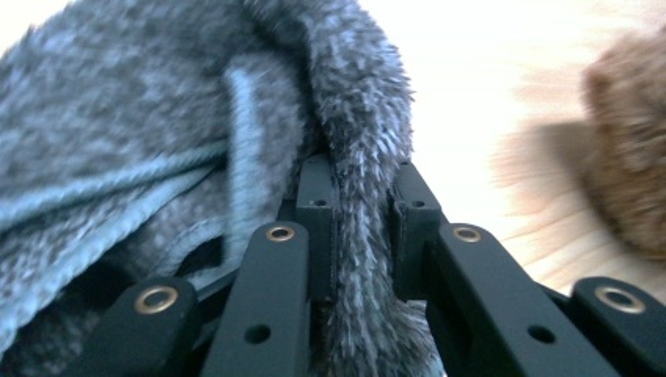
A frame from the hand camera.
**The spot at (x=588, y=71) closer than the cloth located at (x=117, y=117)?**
No.

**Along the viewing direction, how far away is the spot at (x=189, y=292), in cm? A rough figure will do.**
About 6 cm.

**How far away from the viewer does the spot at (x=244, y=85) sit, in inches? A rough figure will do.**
About 4 in.

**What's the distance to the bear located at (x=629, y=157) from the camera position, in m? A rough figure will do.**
About 0.16 m.

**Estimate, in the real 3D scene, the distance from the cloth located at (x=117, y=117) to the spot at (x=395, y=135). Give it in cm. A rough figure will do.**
About 8 cm.

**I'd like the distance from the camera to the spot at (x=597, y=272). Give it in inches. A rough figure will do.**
About 6 in.

